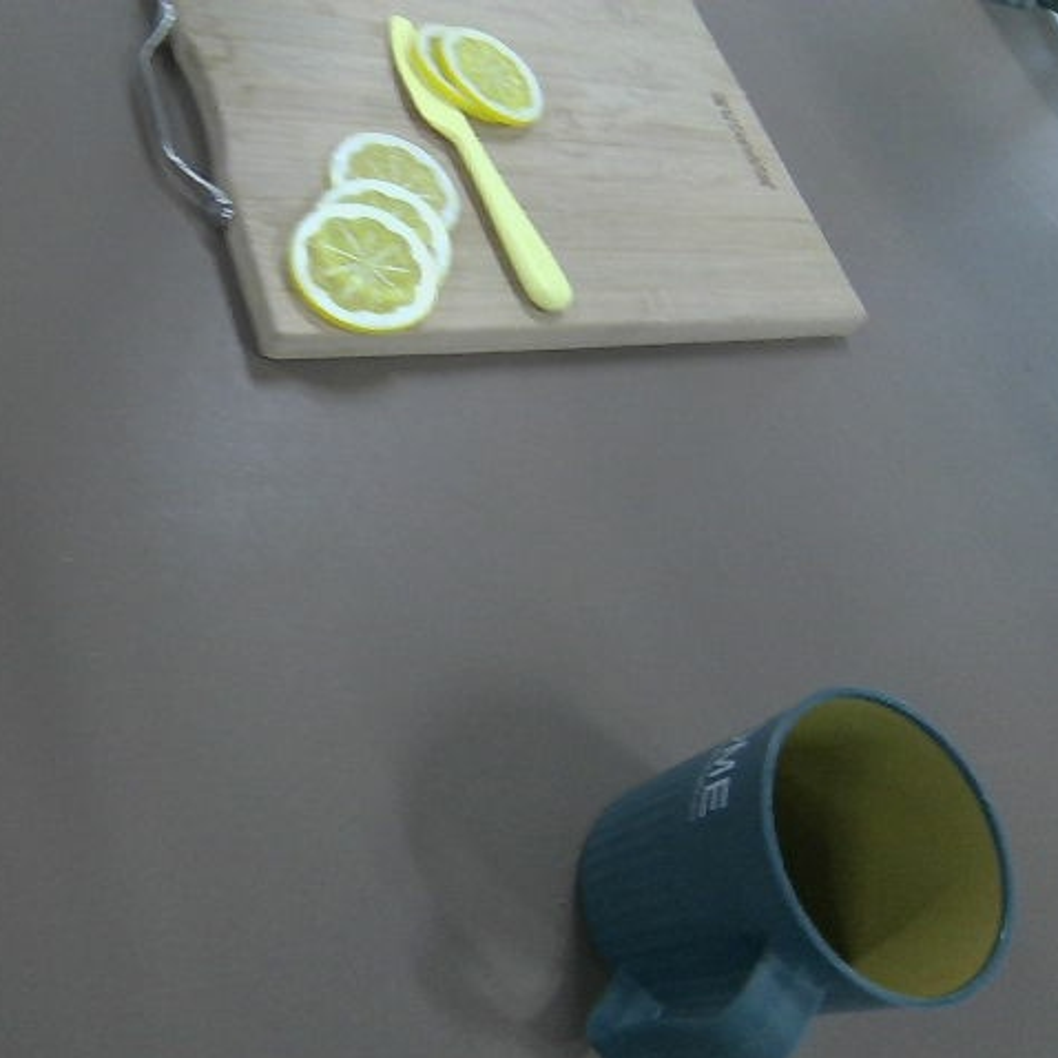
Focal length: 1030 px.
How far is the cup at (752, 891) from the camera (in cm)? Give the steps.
Real size ≈ 12.2 cm
Edge pixels: (593, 945), (992, 812)
Apparent size = sqrt((992 - 593)^2 + (945 - 812)^2) = 421 px
Distance from the camera = focal length * real size / apparent size = 1030 * 12.2 / 421 = 29.8 cm
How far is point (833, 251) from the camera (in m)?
0.575
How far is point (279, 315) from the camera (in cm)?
37.4
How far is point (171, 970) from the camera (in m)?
0.277
